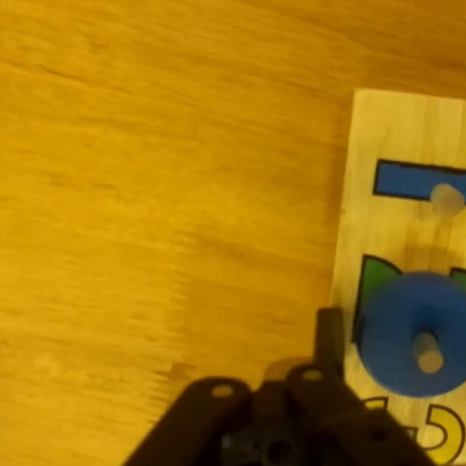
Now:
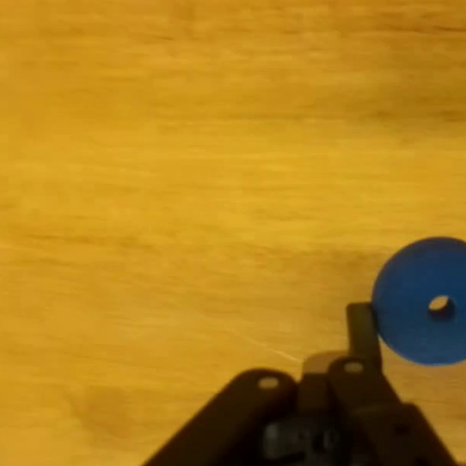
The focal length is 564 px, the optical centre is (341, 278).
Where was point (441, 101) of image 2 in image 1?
[45, 157]
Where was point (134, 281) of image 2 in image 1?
out of view
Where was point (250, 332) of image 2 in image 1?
out of view
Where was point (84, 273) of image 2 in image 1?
out of view
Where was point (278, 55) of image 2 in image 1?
out of view
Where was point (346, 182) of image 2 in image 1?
out of view
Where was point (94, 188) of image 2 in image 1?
out of view
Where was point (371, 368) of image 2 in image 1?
on the gripper
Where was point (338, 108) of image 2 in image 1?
out of view
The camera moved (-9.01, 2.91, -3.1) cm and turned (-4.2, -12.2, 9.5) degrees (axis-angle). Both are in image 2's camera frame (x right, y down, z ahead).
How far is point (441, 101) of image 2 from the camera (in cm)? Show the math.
Match in image 1: (45, 157)
Lens distortion: small
Corrected for the turn = (45, 157) rotated by (4.2, 12.2, -9.5) degrees = (164, 163)
Shift in x = 164 − 441 = -277 px
Pixels from centre = 164 − 341 = -177 px
Depth = (focal length × move right − pixels from centre × move ahead) ÷ shift = (564 × (-9.01) − (-177) × (-3.1)) ÷ (-277) = (-5081.64 − 548.7) ÷ (-277) = -5630.34 ÷ (-277) = 20.3 cm
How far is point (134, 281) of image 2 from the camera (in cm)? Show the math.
Match in image 1: out of view, so can't triangulate
Depth by eye ≈ 24.6 cm
